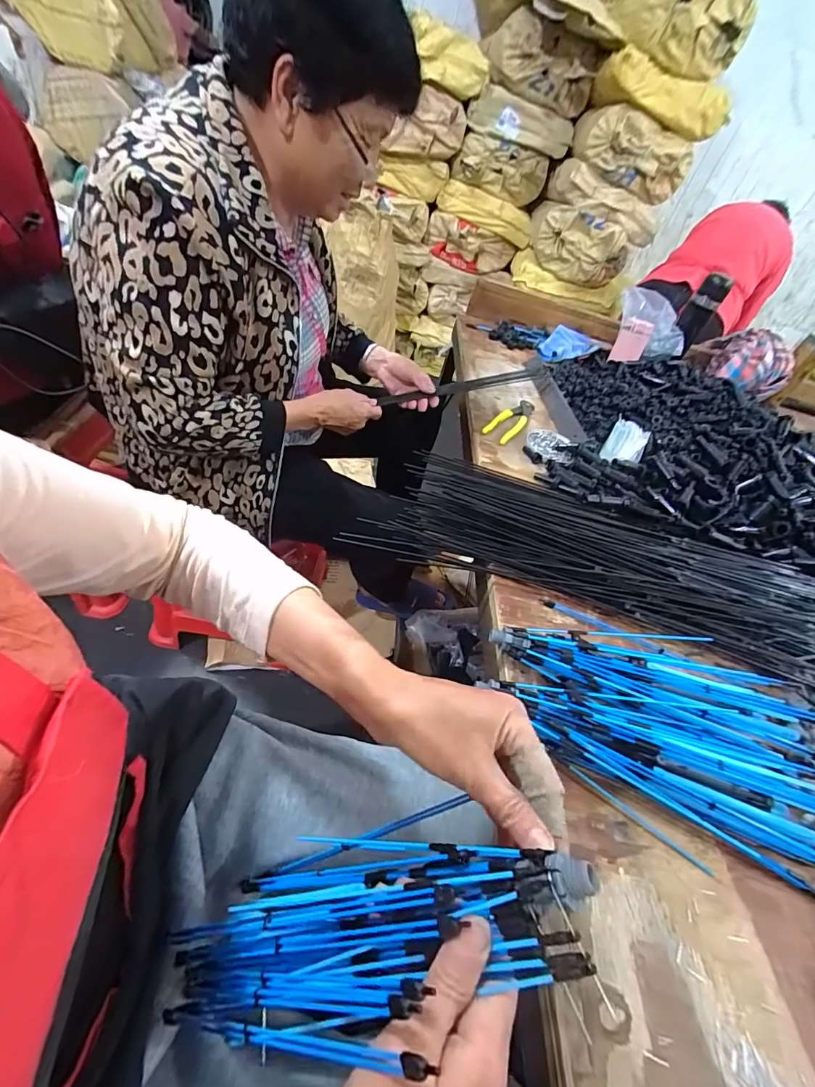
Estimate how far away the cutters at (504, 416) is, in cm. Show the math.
Edge pixels: (484, 435), (525, 400)
Actual span ≈ 9.6 cm
Span in pixels = √((525 - 484)² + (435 - 400)²) = 54 px
Focal length ≈ 440 px
Depth = focal length × actual span / span in pixels = 440 × 9.6 / 54 = 78.2 cm
